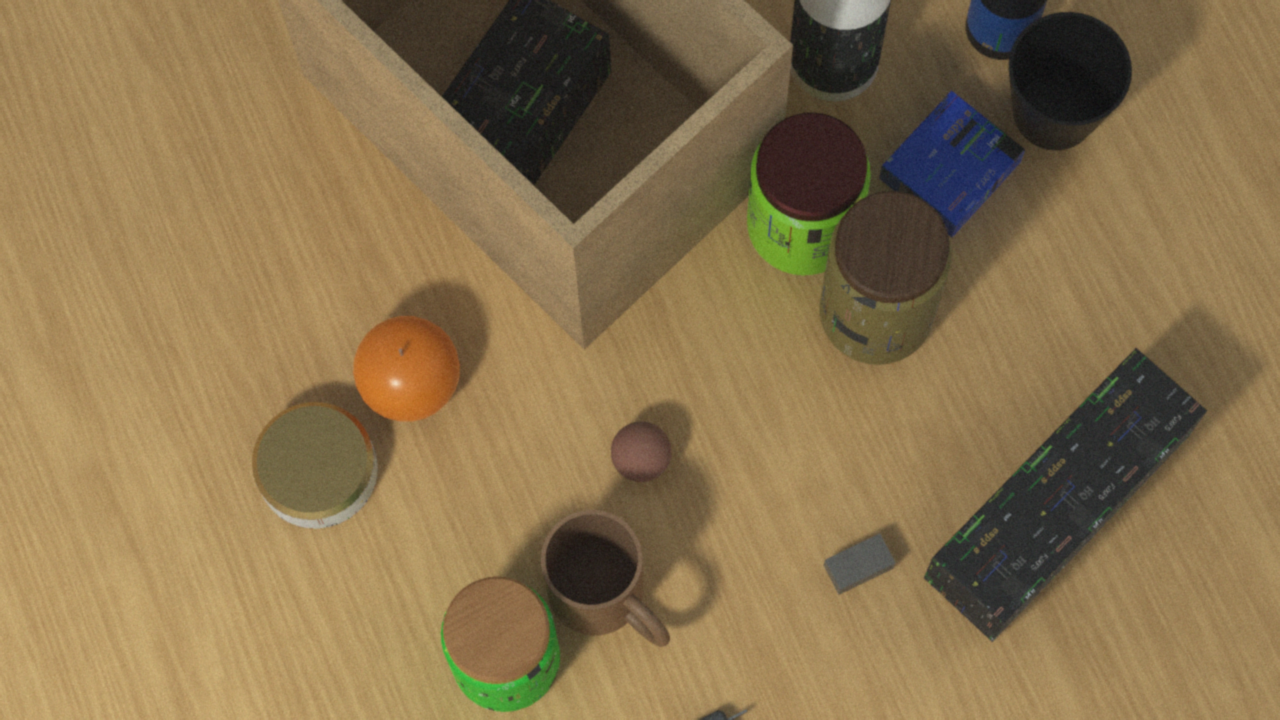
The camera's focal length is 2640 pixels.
The camera is separated from the block near <859, 564> by 6.0 ft.
The distance from the camera to the jar near <501, 644> is 5.6 ft.
The box near <1063, 494> appears at a camera distance of 5.9 ft.
The camera's distance to the cup near <1066, 78> comes out to 6.4 ft.
